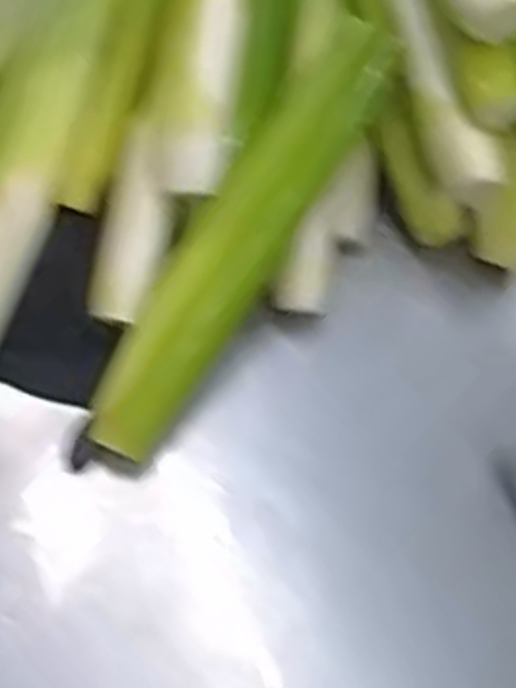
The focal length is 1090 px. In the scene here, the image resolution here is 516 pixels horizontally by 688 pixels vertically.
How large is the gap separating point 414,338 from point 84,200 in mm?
195

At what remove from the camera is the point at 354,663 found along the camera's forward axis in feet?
1.767

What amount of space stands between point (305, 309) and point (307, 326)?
0.089ft

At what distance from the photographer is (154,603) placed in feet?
1.780

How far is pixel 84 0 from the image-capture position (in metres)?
0.569

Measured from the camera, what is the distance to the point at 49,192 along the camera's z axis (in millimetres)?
556

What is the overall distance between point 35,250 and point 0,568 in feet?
0.506

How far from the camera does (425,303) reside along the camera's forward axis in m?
0.615

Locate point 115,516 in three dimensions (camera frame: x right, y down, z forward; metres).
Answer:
(-0.071, 0.083, 0.558)

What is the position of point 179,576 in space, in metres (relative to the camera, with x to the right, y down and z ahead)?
(-0.038, 0.109, 0.547)

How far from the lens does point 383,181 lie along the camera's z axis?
60.0 cm

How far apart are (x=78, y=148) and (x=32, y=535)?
7.81 inches

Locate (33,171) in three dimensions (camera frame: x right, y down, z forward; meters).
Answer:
(-0.113, -0.087, 0.543)

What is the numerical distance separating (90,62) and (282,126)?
11.0 cm

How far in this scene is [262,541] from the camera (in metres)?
0.557

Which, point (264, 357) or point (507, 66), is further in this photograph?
point (264, 357)

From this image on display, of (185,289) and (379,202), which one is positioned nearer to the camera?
(185,289)

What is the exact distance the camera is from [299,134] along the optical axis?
1.813ft

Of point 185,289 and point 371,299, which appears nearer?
point 185,289

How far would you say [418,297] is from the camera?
617 mm

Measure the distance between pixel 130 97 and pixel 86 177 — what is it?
5.1 cm
